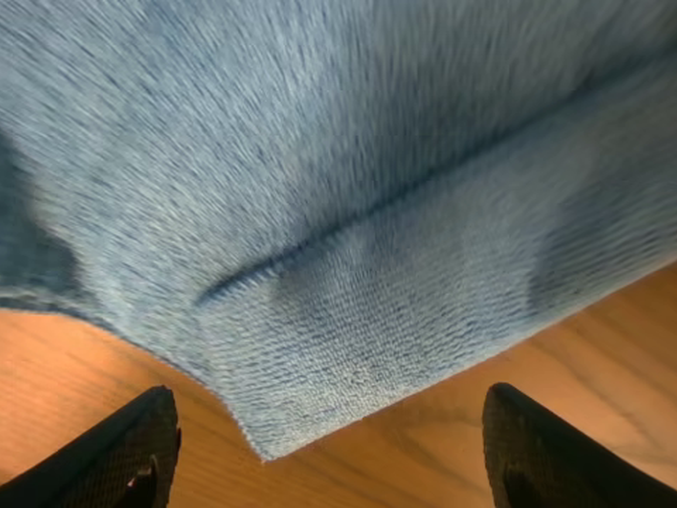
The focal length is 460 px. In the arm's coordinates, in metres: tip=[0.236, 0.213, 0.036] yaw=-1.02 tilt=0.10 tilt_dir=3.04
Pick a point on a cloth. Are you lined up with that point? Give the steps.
Cloth: pixel (320, 189)
Going straight down, the gripper lands at: (334, 290)
Gap right in the picture ≈ -0.004 m
Gap up in the picture ≈ 0.031 m
Picture right, in the arm's axes = (cos(yaw), sin(yaw)) = (cos(-1.02), sin(-1.02)) = (0.523, -0.852)
Picture up, in the arm's axes = (-sin(yaw), cos(yaw)) = (0.852, 0.523)
Move = gap right * picture right + gap up * picture up = -0.004 * (0.523, -0.852) + 0.031 * (0.852, 0.523) = (0.024, 0.020) m
New position = tip + move = (0.236, 0.213) + (0.024, 0.020) = (0.260, 0.233) m
Length of the move = sqrt(0.024^2 + 0.020^2) = 0.031 m
Lined up (within 0.02 m)? 0.031 >= 0.02, so no
